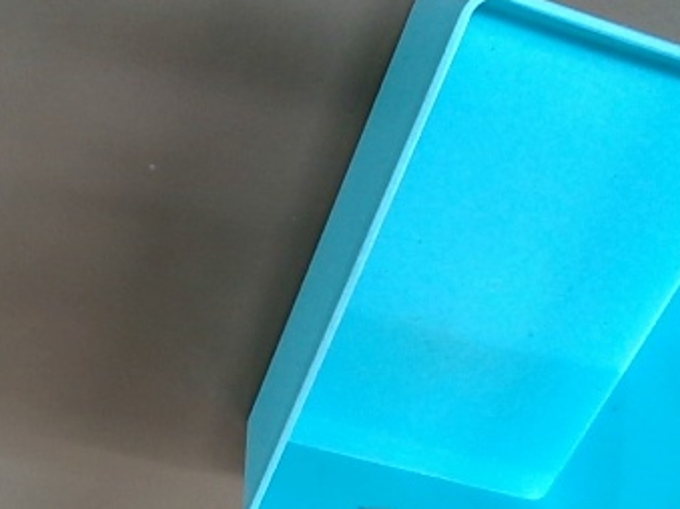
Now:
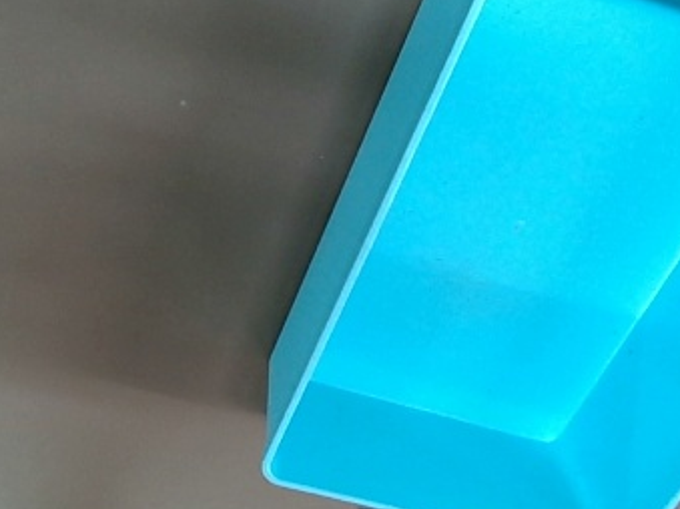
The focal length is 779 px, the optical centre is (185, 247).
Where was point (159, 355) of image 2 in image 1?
[135, 418]
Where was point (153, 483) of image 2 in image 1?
out of view
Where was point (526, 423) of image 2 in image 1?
[512, 481]
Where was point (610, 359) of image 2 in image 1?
[595, 416]
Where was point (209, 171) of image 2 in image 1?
[180, 233]
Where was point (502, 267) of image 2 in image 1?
[481, 325]
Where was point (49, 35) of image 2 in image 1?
[15, 100]
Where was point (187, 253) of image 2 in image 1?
[160, 315]
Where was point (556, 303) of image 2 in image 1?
[537, 360]
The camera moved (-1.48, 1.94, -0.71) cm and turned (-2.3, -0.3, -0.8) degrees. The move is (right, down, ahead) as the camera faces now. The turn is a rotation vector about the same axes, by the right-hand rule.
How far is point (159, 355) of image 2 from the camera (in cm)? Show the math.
Match in image 1: (135, 418)
Lens distortion: small
Without the rotation = (135, 418) rotated by (2.3, 0.3, 0.8) degrees = (137, 385)
Shift in y = 385 - 355 = 30 px
Pixels from centre = 385 - 247 = 138 px
Depth = (focal length * move down - pixels from centre * move ahead) / shift = (779 * 1.94 - 138 * (-0.71)) / 30 = (1511.26 - (-97.98)) / 30 = 1609.24 / 30 = 53.6 cm
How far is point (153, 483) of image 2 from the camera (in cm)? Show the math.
Match in image 1: out of view, so can't triangulate
Depth by eye: about 58.6 cm
